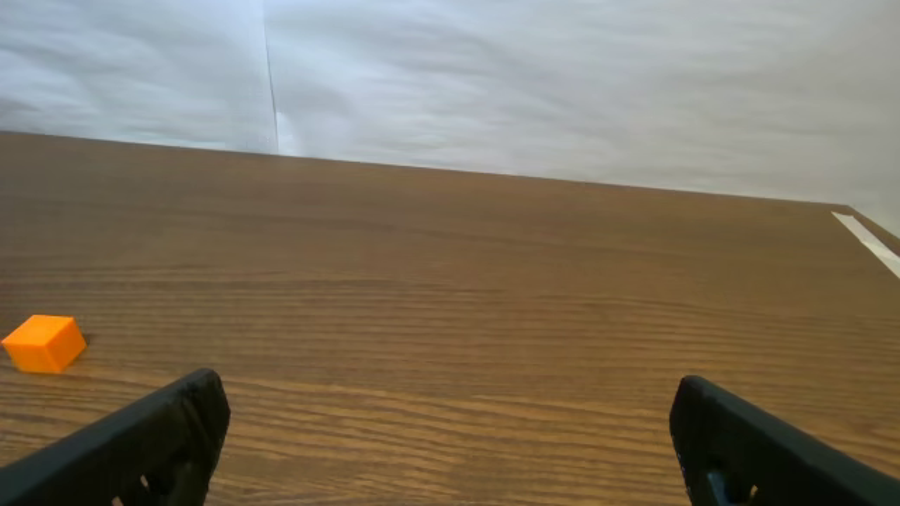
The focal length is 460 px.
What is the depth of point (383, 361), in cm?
33.4
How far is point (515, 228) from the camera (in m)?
0.52
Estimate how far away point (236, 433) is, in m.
0.27
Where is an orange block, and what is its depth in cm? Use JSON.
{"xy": [45, 343], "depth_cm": 28.6}
